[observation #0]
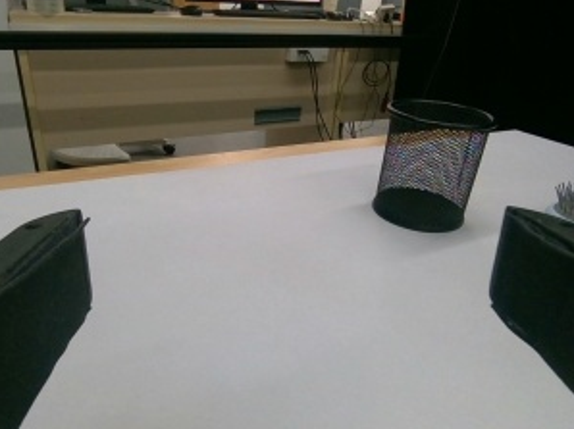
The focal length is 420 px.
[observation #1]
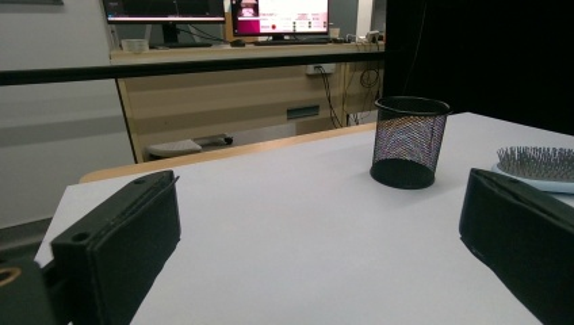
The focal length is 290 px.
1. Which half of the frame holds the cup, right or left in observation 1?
right
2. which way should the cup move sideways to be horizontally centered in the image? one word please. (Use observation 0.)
left
